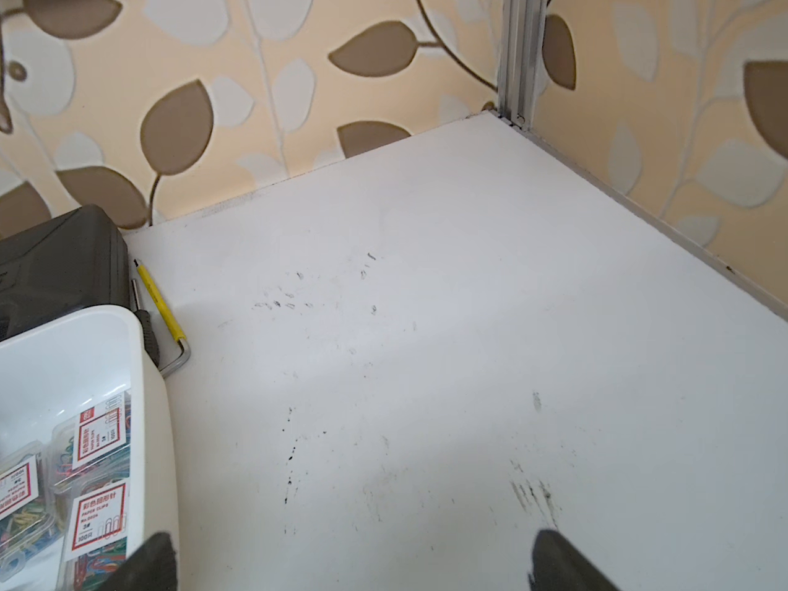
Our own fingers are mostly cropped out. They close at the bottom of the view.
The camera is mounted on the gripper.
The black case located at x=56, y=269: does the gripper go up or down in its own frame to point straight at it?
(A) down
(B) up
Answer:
A
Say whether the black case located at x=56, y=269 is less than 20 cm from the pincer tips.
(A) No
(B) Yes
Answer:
A
